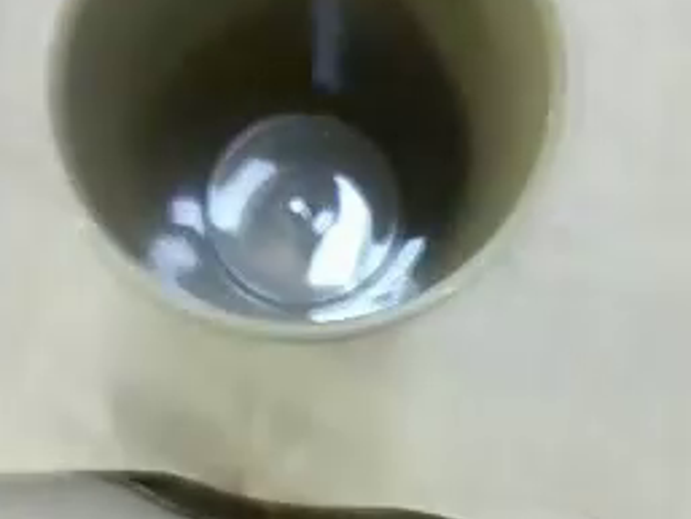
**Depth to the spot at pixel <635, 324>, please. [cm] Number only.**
30.5

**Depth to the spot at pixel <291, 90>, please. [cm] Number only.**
28.7

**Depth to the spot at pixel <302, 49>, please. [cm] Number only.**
25.4

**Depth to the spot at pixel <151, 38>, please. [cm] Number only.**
20.0

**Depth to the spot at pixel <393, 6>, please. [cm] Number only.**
21.3

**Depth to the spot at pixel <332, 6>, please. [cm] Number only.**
22.4

